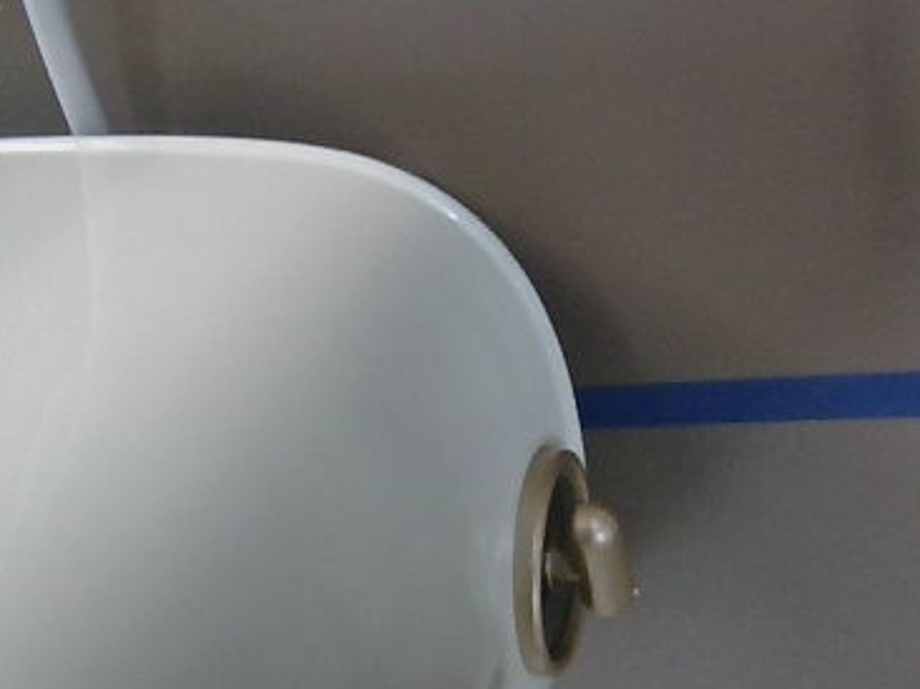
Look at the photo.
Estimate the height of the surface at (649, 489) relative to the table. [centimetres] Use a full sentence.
Measured up from the table, the surface at (649, 489) is at 0.0cm.
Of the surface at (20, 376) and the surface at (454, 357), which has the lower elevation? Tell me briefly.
The one that's lower is the surface at (454, 357).
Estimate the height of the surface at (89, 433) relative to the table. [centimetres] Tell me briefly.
The surface at (89, 433) is 9.7cm above the table.
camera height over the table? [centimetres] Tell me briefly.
The lens's height over the table is 19.2cm.
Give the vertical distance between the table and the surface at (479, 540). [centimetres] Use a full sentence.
Relative to the table, the height of the surface at (479, 540) is 6.5cm.
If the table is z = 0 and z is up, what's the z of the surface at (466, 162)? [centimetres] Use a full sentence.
Relative to the table, the height of the surface at (466, 162) is 0.0cm.
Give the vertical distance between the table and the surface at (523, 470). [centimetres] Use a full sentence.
Relative to the table, the height of the surface at (523, 470) is 4.7cm.
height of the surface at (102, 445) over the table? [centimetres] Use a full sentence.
Relative to the table, the height of the surface at (102, 445) is 9.8cm.
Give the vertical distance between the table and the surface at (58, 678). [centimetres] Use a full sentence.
Relative to the table, the height of the surface at (58, 678) is 12.4cm.
